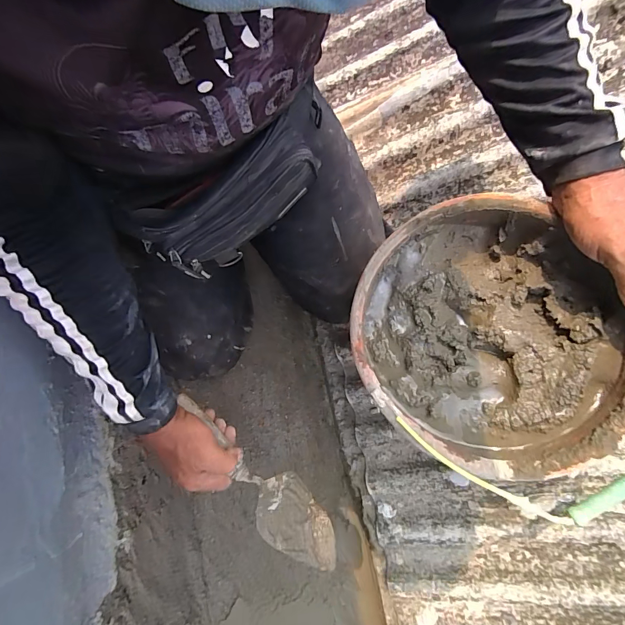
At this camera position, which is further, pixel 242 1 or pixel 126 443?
pixel 126 443

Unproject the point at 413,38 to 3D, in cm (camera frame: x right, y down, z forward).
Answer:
(17.4, -47.1, 60.1)

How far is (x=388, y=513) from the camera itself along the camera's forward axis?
23.76 inches

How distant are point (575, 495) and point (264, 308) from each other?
1.889 feet

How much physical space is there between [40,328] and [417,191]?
0.53 meters

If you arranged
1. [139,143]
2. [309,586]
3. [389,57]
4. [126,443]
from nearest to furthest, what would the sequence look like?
[139,143] → [126,443] → [389,57] → [309,586]

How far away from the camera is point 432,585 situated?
563mm

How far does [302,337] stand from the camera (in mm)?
735

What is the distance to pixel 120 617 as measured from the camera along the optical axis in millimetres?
477

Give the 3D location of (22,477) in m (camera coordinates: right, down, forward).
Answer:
(-0.275, 0.156, 0.363)

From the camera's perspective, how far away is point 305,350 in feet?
2.40

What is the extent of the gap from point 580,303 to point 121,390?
0.48 m

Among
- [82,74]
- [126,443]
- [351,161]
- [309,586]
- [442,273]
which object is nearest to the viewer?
[82,74]

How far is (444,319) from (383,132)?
375mm

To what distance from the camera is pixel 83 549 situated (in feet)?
1.47

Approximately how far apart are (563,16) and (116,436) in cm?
68.5

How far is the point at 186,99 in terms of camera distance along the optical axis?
0.25 meters

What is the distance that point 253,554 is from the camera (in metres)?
0.70

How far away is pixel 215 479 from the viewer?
0.47m

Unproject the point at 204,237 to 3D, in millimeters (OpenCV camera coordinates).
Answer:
(-107, -76, 362)

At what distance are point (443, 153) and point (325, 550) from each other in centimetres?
60.3

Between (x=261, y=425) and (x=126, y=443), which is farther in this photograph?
(x=261, y=425)

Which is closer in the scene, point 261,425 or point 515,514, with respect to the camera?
point 515,514
